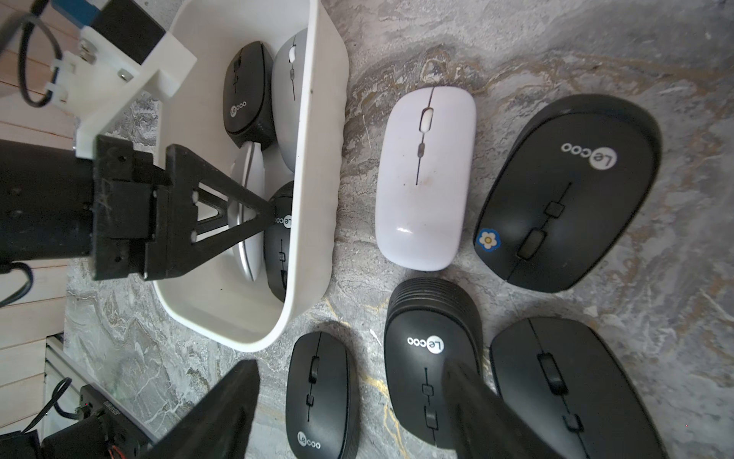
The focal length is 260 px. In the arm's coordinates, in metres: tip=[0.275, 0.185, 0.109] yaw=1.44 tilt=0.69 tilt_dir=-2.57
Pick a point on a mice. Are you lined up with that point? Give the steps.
Mice: at (426, 155)
Spot straight below the gripper: (407, 320)
Gap right in the image ≈ 0.012 m
Gap up in the image ≈ 0.093 m
Image right, in the arm's axes = (cos(yaw), sin(yaw)) = (cos(1.44), sin(1.44)) = (0.130, 0.991)
Image up, in the arm's axes = (-sin(yaw), cos(yaw)) = (-0.991, 0.130)
Move = gap right × image right + gap up × image up = 0.012 × (0.130, 0.991) + 0.093 × (-0.991, 0.130) = (-0.091, 0.024) m
Target = tip + move = (0.275, 0.185) + (-0.091, 0.024) = (0.184, 0.209) m
Distance to move = √((-0.091)² + 0.024²) = 0.094 m
Lined up (within 0.02 m)? 0.094 ≥ 0.02, so no
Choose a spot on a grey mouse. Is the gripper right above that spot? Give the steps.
Grey mouse: at (291, 54)
Spot straight below the gripper: (407, 320)
Gap right in the image ≈ -0.094 m
Gap up in the image ≈ 0.184 m
Image right, in the arm's axes = (cos(yaw), sin(yaw)) = (cos(1.44), sin(1.44)) = (0.130, 0.991)
Image up, in the arm's axes = (-sin(yaw), cos(yaw)) = (-0.991, 0.130)
Move = gap right × image right + gap up × image up = -0.094 × (0.130, 0.991) + 0.184 × (-0.991, 0.130) = (-0.195, -0.069) m
Target = tip + move = (0.275, 0.185) + (-0.195, -0.069) = (0.080, 0.116) m
Distance to move = √((-0.195)² + (-0.069)²) = 0.207 m
Lined up (within 0.02 m)? 0.207 ≥ 0.02, so no
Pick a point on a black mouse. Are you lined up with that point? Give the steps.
Black mouse: at (572, 185)
Spot straight below the gripper: (407, 320)
Gap right in the image ≈ 0.080 m
Gap up in the image ≈ 0.070 m
Image right, in the arm's axes = (cos(yaw), sin(yaw)) = (cos(1.44), sin(1.44)) = (0.130, 0.991)
Image up, in the arm's axes = (-sin(yaw), cos(yaw)) = (-0.991, 0.130)
Move = gap right × image right + gap up × image up = 0.080 × (0.130, 0.991) + 0.070 × (-0.991, 0.130) = (-0.059, 0.088) m
Target = tip + move = (0.275, 0.185) + (-0.059, 0.088) = (0.216, 0.273) m
Distance to move = √((-0.059)² + 0.088²) = 0.106 m
Lined up (within 0.02 m)? 0.106 ≥ 0.02, so no
